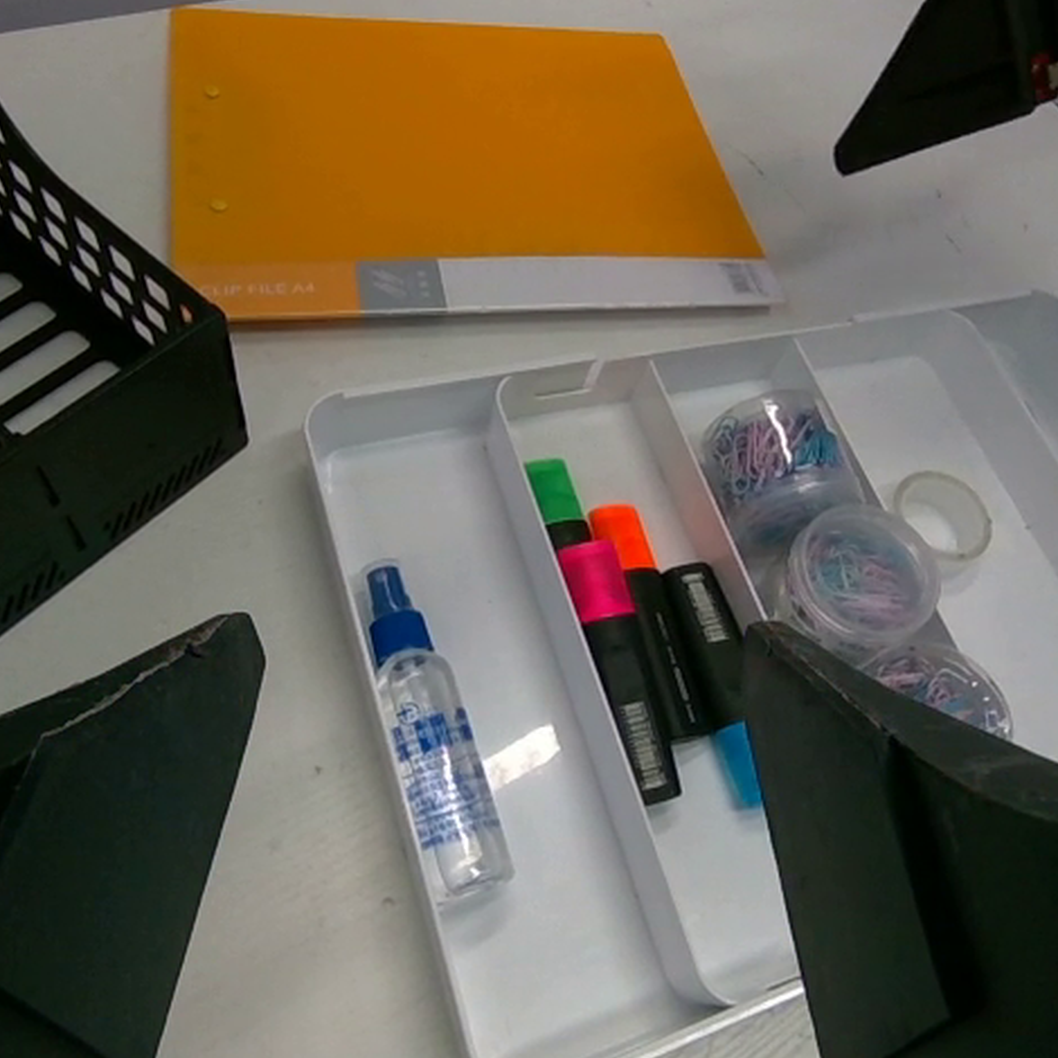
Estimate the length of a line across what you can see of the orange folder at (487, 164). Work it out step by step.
Actual size ≈ 31.3 cm
Edge pixels: (172, 164), (719, 164)
Size in pixels = 719 − 172 = 547 px
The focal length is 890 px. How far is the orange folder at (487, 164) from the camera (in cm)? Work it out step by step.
Distance from the camera = focal length × actual size / size in pixels = 890 × 31.3 / 547 = 50.9 cm
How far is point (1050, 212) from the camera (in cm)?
58.2
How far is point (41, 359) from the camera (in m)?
0.40
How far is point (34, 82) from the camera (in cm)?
47.0
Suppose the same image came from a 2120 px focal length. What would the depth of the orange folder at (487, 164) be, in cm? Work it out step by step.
Distance from the camera = focal length × actual size / size in pixels = 2120 × 31.3 / 547 = 121.3 cm
